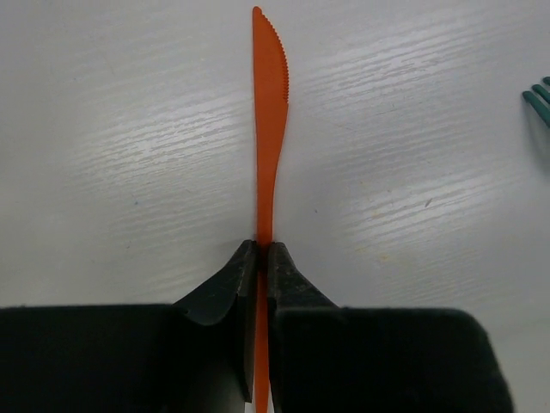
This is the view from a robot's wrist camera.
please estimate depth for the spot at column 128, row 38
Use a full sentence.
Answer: The spot at column 128, row 38 lies at roughly 5.1 inches from the camera.
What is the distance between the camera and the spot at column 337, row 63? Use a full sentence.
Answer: From the lens, the spot at column 337, row 63 is about 5.3 inches away.
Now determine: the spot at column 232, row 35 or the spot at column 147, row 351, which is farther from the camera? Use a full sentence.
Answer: Of the spot at column 232, row 35 and the spot at column 147, row 351, the more distant from the viewpoint is the spot at column 232, row 35.
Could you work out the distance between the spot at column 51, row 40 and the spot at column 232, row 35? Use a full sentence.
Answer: A straight line from the spot at column 51, row 40 to the spot at column 232, row 35 would be 2.8 inches long.
